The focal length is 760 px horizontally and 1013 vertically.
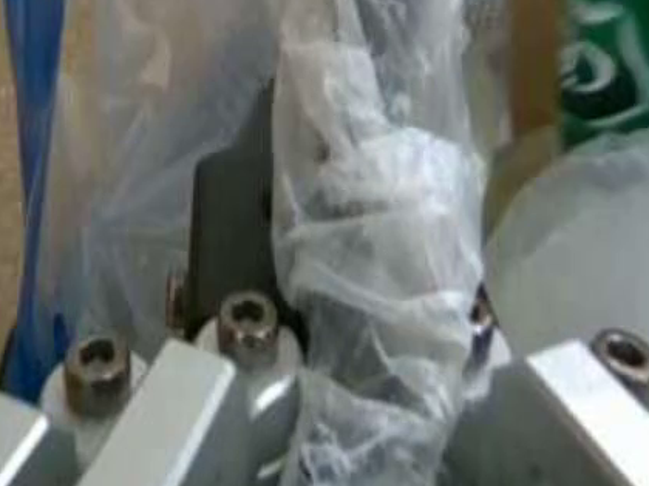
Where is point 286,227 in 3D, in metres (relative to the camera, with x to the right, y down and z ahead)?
(-0.005, -0.002, 0.099)

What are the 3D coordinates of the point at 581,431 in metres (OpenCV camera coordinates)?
(0.026, 0.014, 0.083)

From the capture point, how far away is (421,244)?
9.9 cm

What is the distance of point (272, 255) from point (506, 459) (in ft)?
0.113

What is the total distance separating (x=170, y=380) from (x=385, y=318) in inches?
1.06

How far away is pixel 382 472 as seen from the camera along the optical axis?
0.312ft

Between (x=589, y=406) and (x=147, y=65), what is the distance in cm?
9.3

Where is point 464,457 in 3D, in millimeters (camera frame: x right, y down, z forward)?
(17, 20, 101)

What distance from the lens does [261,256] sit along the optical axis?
0.109m

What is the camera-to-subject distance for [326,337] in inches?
3.84

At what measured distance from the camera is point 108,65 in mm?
150

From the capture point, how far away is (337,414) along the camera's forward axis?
95 mm

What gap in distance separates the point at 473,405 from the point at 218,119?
6.2 centimetres

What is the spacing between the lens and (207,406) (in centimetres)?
8.4

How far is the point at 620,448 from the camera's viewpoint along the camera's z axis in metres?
0.081

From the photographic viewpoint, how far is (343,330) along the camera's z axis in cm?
9.7
